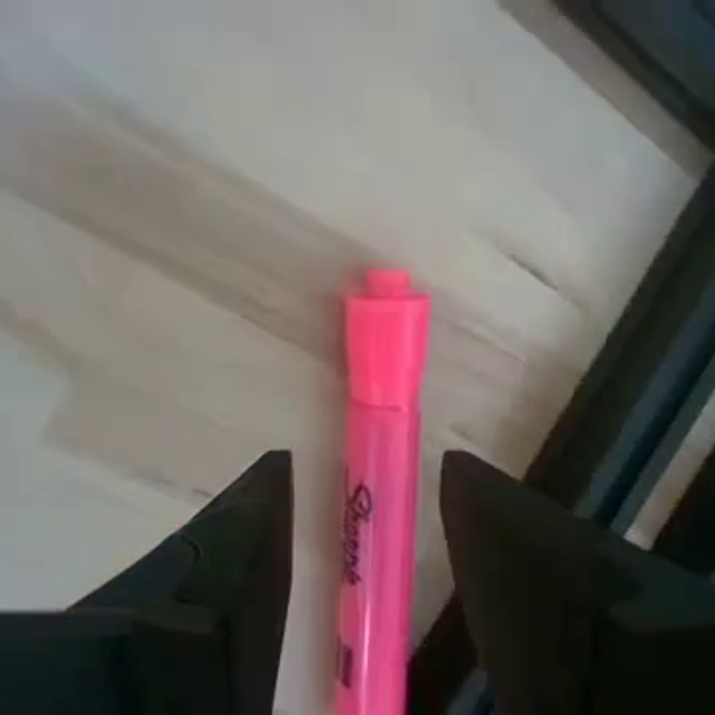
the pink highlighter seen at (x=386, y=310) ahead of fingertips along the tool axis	4.1 centimeters
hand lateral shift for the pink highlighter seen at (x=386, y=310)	0.7 centimeters right
